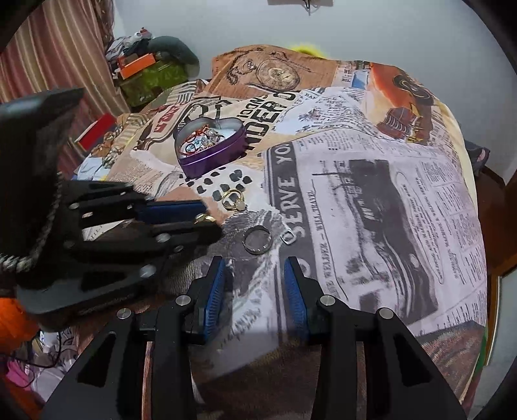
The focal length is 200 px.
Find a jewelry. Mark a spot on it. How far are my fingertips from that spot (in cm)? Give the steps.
Where the fingertips would meet: at (253, 268), depth: about 12.9 cm
Jewelry: at (255, 251), depth: about 13.7 cm
Ahead = object depth - fingertip depth = 13.7 - 12.9 = 0.8 cm
Right of the fingertips: about 0.1 cm
Down from the fingertips: about -1.0 cm
Straight-line distance = sqrt(ahead^2 + right^2 + down^2) = sqrt(0.8^2 + 0.1^2 + (-1.0)^2) = 1.3 cm
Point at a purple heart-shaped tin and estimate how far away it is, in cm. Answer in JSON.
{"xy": [230, 149], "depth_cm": 24.1}
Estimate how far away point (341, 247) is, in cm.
13.2
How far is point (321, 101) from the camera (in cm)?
30.6
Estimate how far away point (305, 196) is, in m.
0.164
